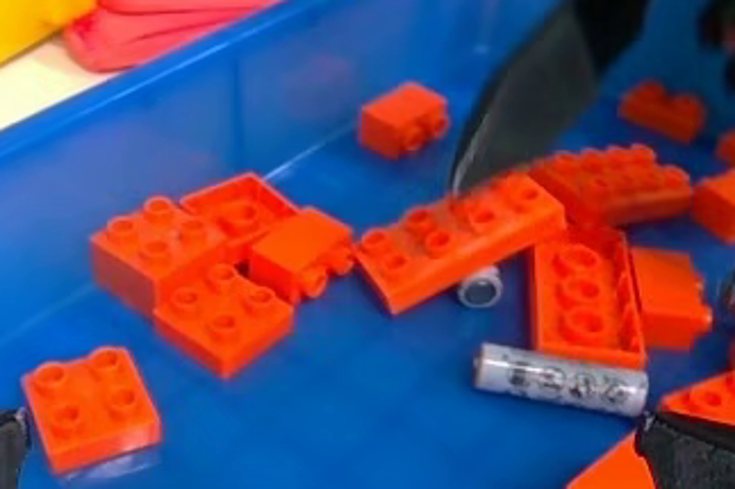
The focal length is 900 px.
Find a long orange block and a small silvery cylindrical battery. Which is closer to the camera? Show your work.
Long orange block: pixel (442, 242), depth ≈ 27.7 cm
Small silvery cylindrical battery: pixel (508, 369), depth ≈ 24.8 cm
Compare the depths: 24.8 < 27.7
Answer: small silvery cylindrical battery
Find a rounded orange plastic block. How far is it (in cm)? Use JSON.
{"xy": [94, 412], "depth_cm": 23.8}
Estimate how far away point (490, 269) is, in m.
0.278
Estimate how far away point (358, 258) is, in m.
0.284
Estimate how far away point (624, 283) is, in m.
0.274
